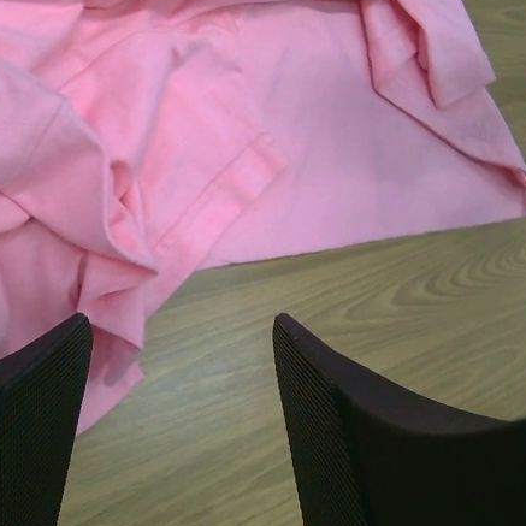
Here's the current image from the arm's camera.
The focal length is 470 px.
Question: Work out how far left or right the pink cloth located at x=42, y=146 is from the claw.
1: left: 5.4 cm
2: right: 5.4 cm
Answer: 1

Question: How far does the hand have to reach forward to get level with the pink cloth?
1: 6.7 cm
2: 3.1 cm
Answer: 1

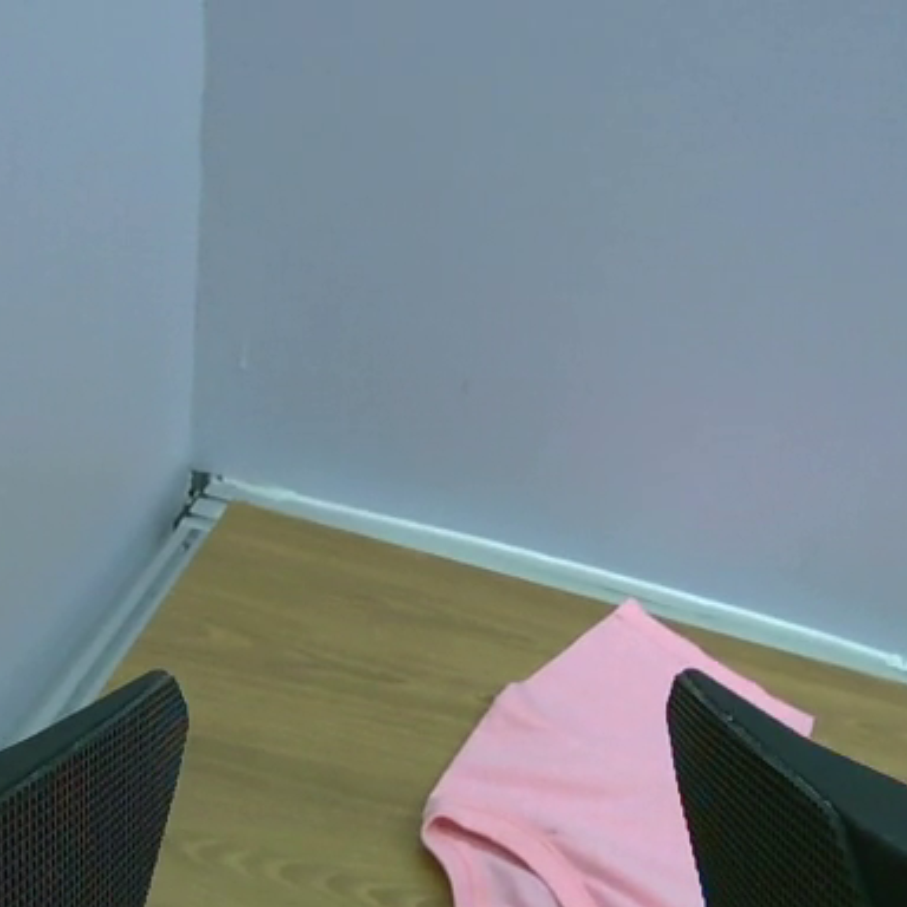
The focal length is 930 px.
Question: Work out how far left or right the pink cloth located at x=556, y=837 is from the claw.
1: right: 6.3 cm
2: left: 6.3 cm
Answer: 1

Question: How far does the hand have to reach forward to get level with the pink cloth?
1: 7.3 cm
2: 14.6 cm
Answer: 2

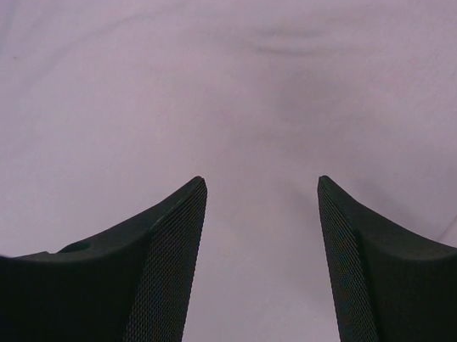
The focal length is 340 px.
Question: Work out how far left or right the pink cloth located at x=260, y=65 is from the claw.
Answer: Left: 0.3 cm

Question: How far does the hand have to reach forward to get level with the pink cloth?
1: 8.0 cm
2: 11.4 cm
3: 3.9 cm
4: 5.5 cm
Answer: 2

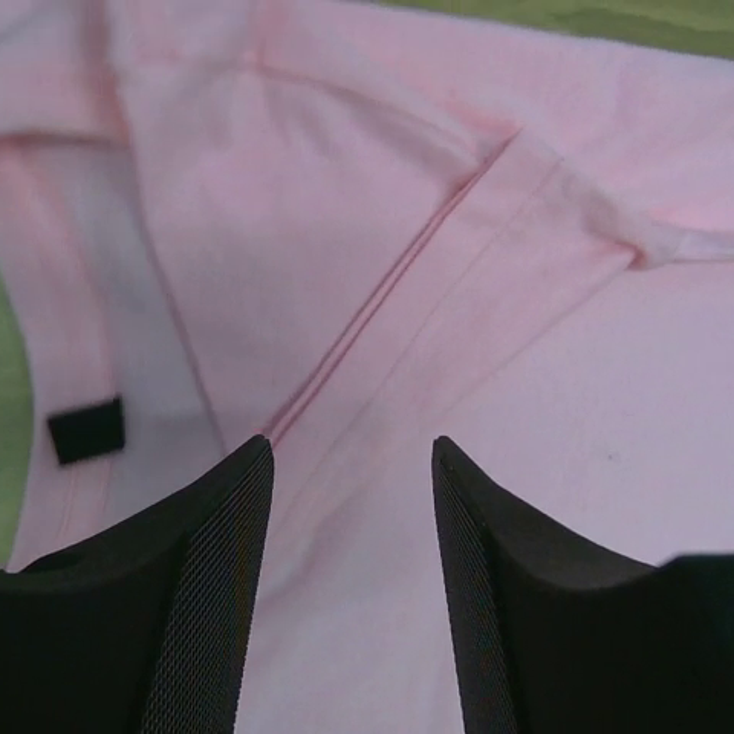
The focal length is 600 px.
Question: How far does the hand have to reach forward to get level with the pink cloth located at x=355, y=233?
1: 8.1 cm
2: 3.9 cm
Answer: 1

